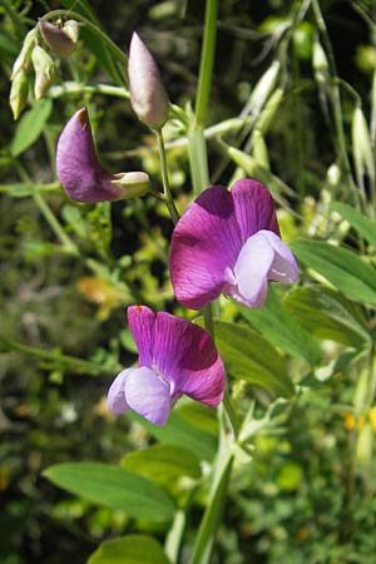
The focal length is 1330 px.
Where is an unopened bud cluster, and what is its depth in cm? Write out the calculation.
Location: (39, 60)
Opposite edges: (11, 110), (68, 20)
Apparent span = sqrt((68 - 11)^2 + (110 - 20)^2) = 107 px
Real span ≈ 2.2 cm
Distance from the camera = focal length * real span / apparent span = 1330 * 2.2 / 107 = 27.3 cm
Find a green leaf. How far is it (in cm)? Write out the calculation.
Location: (114, 489)
Opposite edges: (49, 468), (174, 509)
Apparent span = sqrt((174 - 49)^2 + (509 - 468)^2) = 132 px
Real span ≈ 3.7 cm
Distance from the camera = focal length * real span / apparent span = 1330 * 3.7 / 132 = 37.3 cm
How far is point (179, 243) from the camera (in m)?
0.259
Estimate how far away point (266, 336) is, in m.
0.331
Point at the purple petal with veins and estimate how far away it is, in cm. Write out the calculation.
Location: (229, 247)
Opposite edges: (183, 305), (270, 194)
Apparent span = sqrt((270 - 183)^2 + (305 - 194)^2) = 141 px
Real span ≈ 2.8 cm
Distance from the camera = focal length * real span / apparent span = 1330 * 2.8 / 141 = 26.4 cm
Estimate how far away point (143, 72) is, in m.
0.268
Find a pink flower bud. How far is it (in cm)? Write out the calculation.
Location: (146, 87)
Opposite edges: (134, 33), (157, 128)
Apparent span = sqrt((157 - 134)^2 + (128 - 33)^2) = 98 px
Real span ≈ 2.0 cm
Distance from the camera = focal length * real span / apparent span = 1330 * 2.0 / 98 = 27.1 cm
